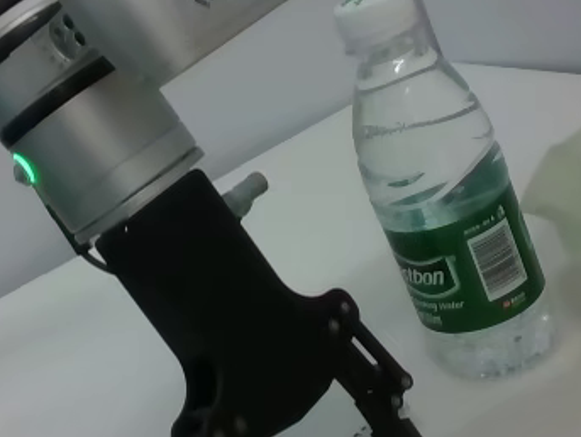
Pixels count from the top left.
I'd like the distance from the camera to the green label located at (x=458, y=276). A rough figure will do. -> 44 centimeters
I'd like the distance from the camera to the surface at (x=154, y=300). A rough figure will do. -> 34 centimeters
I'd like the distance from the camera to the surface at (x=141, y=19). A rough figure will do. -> 28 centimeters
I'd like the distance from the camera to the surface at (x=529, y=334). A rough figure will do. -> 46 centimeters
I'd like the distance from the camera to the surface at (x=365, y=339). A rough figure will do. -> 39 centimeters
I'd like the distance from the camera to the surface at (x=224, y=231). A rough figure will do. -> 35 centimeters
